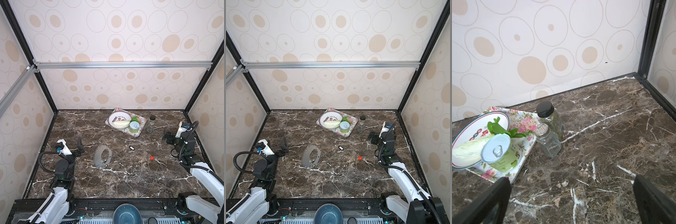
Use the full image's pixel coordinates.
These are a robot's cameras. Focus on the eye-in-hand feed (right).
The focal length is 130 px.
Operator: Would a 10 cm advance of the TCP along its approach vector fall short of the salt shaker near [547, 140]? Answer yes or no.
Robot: yes
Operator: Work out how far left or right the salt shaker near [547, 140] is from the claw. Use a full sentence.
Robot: For the fingers to line up with the salt shaker near [547, 140], the hand should shift 5.2 cm left.
